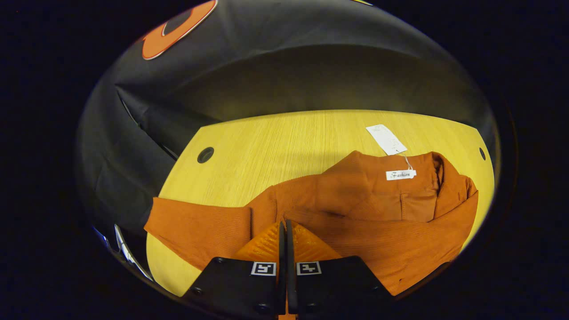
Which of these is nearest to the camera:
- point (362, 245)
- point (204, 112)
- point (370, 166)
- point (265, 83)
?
point (362, 245)

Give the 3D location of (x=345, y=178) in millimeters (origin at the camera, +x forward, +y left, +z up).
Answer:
(178, -80, -21)

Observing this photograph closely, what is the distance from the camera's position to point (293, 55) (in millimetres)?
180

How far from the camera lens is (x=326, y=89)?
24.9 centimetres

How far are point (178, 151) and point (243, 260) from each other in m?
0.65

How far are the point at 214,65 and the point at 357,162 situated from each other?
334mm

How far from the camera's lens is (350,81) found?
0.699 feet

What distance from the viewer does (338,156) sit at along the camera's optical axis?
0.745 ft

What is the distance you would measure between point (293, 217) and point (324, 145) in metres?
0.15

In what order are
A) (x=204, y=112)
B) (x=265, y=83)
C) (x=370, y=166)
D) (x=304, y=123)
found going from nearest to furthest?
(x=370, y=166) < (x=265, y=83) < (x=304, y=123) < (x=204, y=112)

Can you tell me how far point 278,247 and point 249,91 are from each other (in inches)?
12.78

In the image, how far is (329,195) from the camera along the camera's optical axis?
171 millimetres

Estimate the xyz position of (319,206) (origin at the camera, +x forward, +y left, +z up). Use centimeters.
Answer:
(16.9, -4.3, -6.1)

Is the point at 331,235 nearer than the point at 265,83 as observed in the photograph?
Yes

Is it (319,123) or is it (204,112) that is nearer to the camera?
(319,123)

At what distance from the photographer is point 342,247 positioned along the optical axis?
12.8cm

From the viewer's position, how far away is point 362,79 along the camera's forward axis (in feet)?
0.66

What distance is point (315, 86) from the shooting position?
0.25 m

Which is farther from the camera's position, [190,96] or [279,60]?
[190,96]

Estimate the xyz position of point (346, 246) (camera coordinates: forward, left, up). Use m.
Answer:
(0.128, -0.071, -0.107)

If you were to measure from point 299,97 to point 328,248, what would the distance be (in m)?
0.31

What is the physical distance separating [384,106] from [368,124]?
85 mm

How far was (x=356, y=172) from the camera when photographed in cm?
17.8
